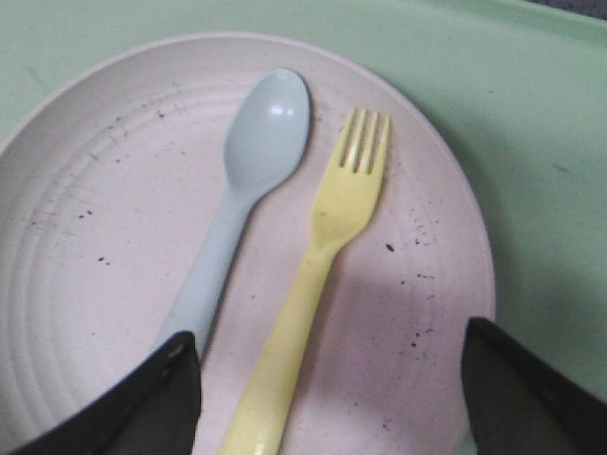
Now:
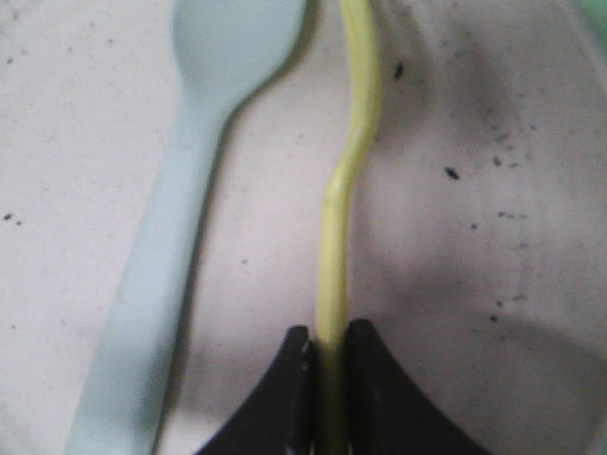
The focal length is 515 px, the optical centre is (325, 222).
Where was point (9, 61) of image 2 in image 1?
[117, 161]
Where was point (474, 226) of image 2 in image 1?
[402, 282]
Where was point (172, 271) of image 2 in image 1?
[206, 299]
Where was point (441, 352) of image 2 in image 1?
[378, 365]
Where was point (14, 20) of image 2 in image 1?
[124, 136]
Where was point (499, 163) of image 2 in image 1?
[418, 242]
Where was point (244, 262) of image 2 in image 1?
[253, 297]
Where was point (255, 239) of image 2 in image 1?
[261, 282]
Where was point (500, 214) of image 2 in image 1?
[418, 275]
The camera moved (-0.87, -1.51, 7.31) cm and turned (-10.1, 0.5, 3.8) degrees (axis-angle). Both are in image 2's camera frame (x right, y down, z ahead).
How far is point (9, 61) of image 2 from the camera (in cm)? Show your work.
Match in image 1: (117, 161)
Lens distortion: small
Corrected for the turn = (117, 161) rotated by (10.1, -0.5, -3.8) degrees = (97, 81)
Disparity in x = 97 - 9 = 88 px
Pixels from centre = 97 - 325 = -228 px
Depth = (focal length × move right - pixels from centre × move ahead) / disparity = (515 × (-0.87) - (-228) × 7.31) / 88 = (-448.05 - (-1666.68)) / 88 = 1218.63 / 88 = 13.8 cm
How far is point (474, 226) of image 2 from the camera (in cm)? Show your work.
Match in image 1: (402, 282)
Lens distortion: small
Corrected for the turn = (402, 282) rotated by (10.1, -0.5, -3.8) degrees = (398, 186)
Disparity in x = 398 - 474 = -76 px
Pixels from centre = 398 - 325 = 73 px
Depth = (focal length × move right - pixels from centre × move ahead) / disparity = (515 × (-0.87) - 73 × 7.31) / (-76) = (-448.05 - 533.63) / (-76) = -981.68 / (-76) = 12.9 cm
